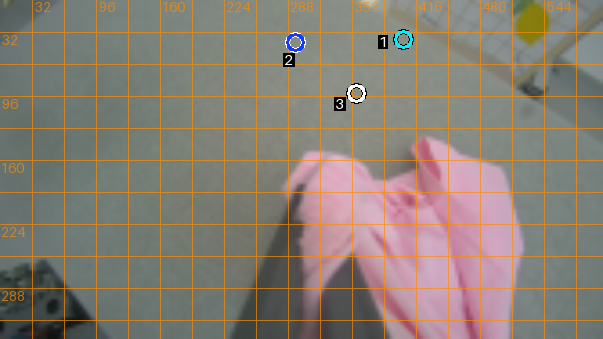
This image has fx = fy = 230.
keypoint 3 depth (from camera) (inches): 10
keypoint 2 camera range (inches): 11
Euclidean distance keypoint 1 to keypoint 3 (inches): 4
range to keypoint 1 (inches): 11
